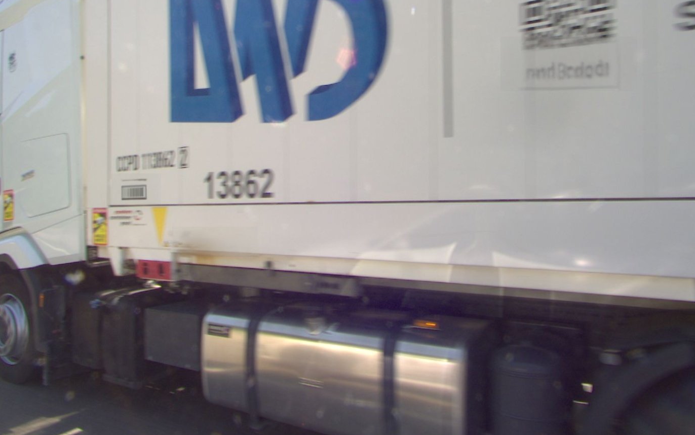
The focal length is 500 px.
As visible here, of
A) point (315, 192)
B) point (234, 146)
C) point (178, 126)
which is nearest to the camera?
point (315, 192)

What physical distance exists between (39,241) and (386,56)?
3.32 metres

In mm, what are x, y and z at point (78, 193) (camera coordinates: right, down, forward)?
(-1986, -171, 3571)

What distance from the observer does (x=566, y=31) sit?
1946 millimetres

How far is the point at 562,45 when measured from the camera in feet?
6.45

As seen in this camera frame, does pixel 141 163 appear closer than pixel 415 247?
No

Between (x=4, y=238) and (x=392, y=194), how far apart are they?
3651 millimetres

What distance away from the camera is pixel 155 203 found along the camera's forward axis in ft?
10.2

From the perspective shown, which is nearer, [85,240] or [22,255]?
[85,240]

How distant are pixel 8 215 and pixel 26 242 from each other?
0.30 m

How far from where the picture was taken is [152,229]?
3.11 meters

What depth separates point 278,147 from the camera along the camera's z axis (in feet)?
8.63

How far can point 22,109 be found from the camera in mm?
3933

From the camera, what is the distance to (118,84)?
11.0 feet

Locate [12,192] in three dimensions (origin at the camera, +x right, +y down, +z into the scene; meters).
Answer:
(-2.81, -0.20, 4.05)

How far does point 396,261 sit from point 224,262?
1073 millimetres

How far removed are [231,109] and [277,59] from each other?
0.41 m

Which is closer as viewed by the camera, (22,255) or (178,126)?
(178,126)

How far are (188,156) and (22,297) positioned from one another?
2554 millimetres

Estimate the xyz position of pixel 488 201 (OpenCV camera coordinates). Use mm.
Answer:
(583, -66, 2093)

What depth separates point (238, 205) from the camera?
108 inches

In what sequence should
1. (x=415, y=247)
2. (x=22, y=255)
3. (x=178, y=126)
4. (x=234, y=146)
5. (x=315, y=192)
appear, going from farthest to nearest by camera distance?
(x=22, y=255) > (x=178, y=126) > (x=234, y=146) > (x=315, y=192) > (x=415, y=247)

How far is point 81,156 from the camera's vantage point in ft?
11.6
